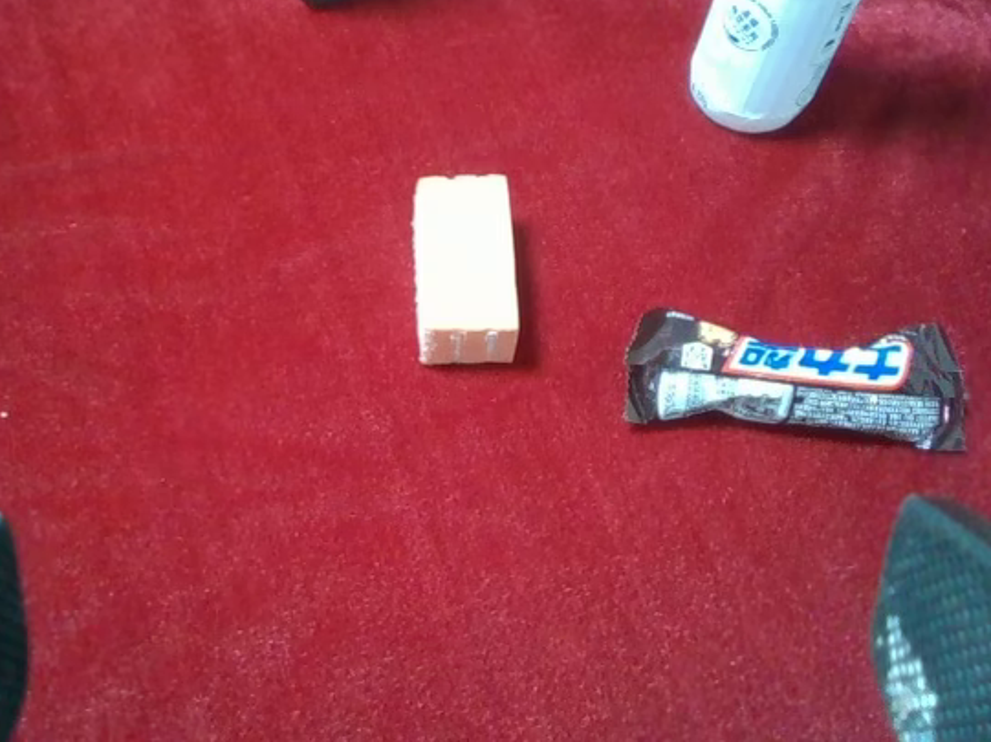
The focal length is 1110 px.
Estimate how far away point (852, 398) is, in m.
0.38
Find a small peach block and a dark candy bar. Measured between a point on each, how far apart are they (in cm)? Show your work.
Small peach block: at (464, 268), depth: about 39.1 cm
Dark candy bar: at (794, 385), depth: about 37.5 cm
Gap across the image: about 11.6 cm
Depth gap = 39.1 - 37.5 = 1.6 cm
Straight-line distance = sqrt(gap across the image^2 + depth gap^2) = sqrt(11.6^2 + 1.6^2) = 11.7 cm
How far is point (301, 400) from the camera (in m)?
0.39
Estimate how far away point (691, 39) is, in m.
0.49
